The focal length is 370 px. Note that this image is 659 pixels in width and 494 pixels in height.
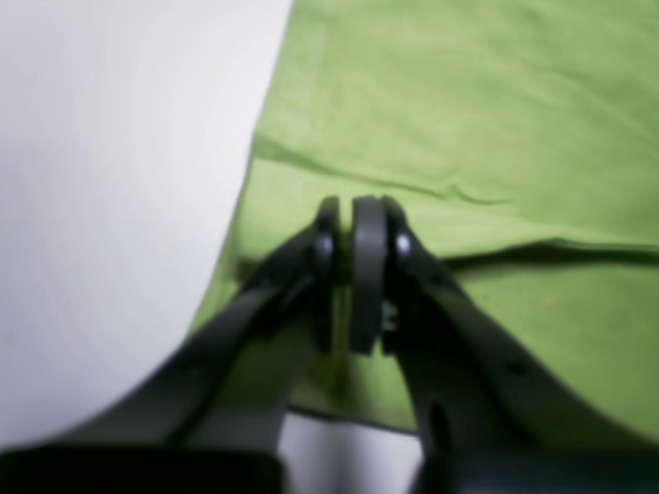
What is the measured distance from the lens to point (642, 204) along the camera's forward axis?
16.2cm

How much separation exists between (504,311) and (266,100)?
0.14 metres

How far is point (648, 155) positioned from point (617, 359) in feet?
0.32

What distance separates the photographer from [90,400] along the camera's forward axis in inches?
5.59

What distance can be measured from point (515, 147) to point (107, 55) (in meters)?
0.18

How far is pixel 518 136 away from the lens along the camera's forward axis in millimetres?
164

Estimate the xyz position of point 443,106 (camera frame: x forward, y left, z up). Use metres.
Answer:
(0.165, -0.051, 0.063)

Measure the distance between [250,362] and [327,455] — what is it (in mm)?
94

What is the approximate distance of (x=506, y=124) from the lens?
16.4 centimetres

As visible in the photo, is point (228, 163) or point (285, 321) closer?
point (285, 321)

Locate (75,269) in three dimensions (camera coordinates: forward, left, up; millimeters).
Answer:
(149, 97, -9)

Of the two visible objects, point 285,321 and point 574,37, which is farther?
point 574,37

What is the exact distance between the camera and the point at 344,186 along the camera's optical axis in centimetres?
15.8

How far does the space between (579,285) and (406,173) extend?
91 millimetres

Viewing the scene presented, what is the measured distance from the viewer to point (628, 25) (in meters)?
0.17

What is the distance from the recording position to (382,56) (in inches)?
6.57

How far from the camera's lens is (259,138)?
0.16 meters

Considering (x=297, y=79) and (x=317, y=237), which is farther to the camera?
(x=297, y=79)

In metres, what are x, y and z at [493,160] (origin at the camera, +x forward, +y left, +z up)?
(0.162, -0.074, 0.038)

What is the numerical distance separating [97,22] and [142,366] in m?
0.15

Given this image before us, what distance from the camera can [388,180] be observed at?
159 millimetres
